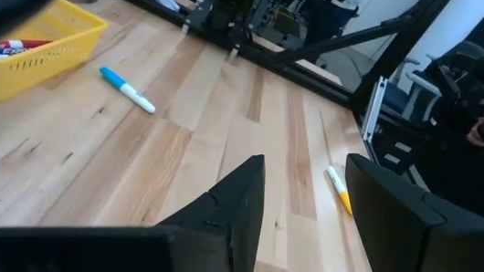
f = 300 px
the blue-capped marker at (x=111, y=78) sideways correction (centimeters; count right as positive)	-22.2
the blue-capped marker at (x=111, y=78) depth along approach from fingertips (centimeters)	26.3
